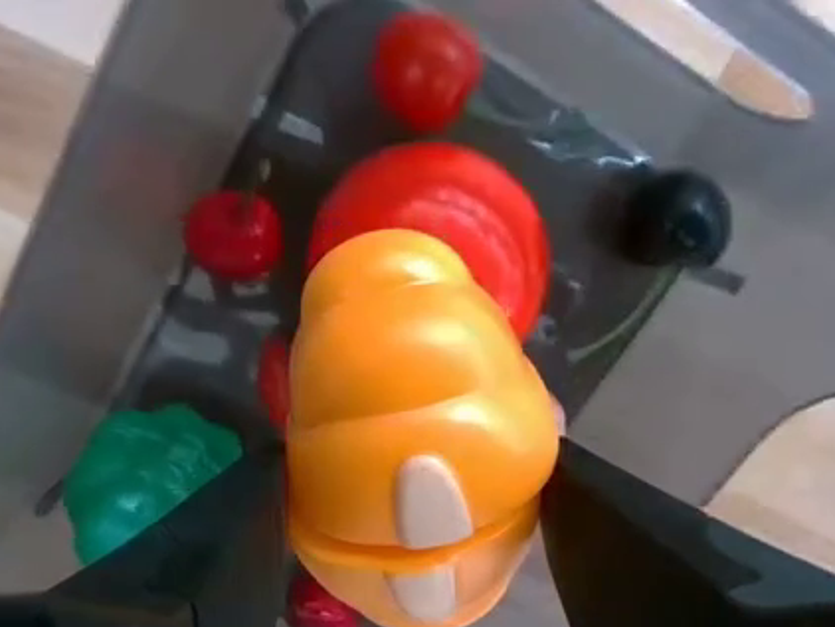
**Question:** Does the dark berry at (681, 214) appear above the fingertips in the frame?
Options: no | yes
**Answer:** yes

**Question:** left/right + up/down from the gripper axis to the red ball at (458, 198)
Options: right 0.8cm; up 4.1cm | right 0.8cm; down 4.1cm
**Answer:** right 0.8cm; up 4.1cm

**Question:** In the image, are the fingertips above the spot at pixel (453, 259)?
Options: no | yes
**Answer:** no

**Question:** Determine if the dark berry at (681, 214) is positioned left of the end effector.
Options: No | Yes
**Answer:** No

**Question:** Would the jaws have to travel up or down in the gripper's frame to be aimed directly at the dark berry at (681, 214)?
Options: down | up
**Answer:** up

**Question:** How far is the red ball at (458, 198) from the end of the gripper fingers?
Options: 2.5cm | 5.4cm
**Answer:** 5.4cm

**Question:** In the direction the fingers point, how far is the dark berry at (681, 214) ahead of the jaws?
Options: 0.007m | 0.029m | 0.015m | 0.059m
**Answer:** 0.059m

